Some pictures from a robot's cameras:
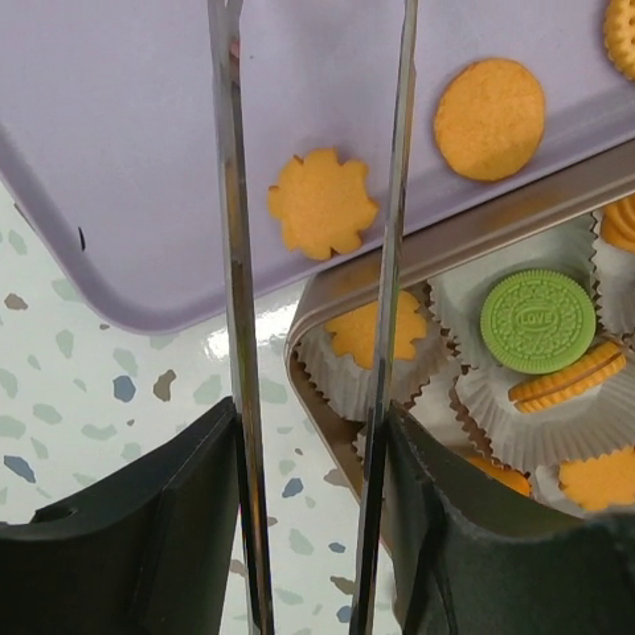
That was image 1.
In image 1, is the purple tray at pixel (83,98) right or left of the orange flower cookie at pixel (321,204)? left
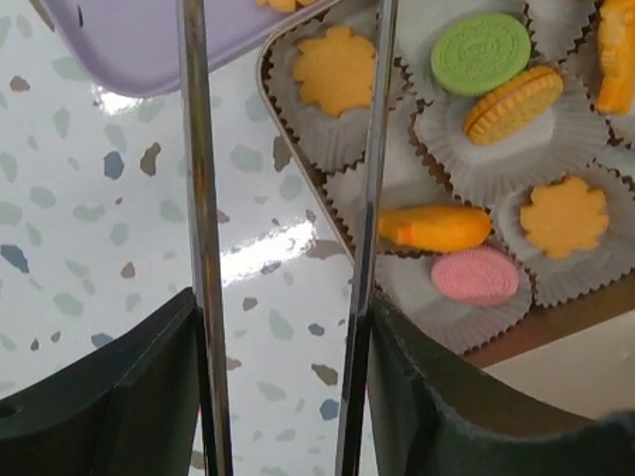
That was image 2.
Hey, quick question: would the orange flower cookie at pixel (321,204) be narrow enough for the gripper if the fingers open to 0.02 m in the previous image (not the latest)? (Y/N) N
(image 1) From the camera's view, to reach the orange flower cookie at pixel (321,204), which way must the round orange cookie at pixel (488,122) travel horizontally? left
